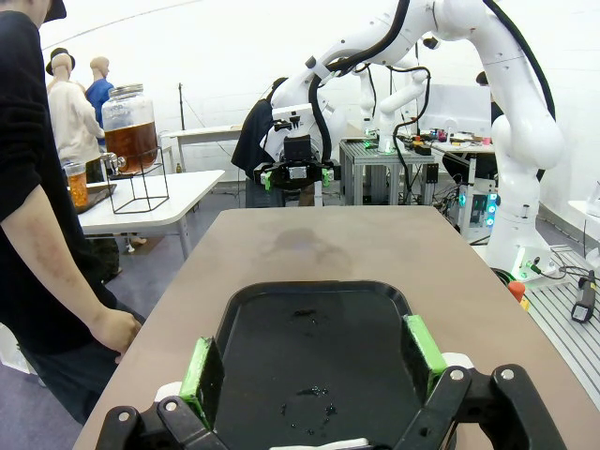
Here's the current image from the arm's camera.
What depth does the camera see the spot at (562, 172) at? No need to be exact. approx. 2561 mm
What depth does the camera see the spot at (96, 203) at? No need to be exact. approx. 1015 mm
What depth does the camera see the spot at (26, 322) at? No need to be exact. approx. 421 mm
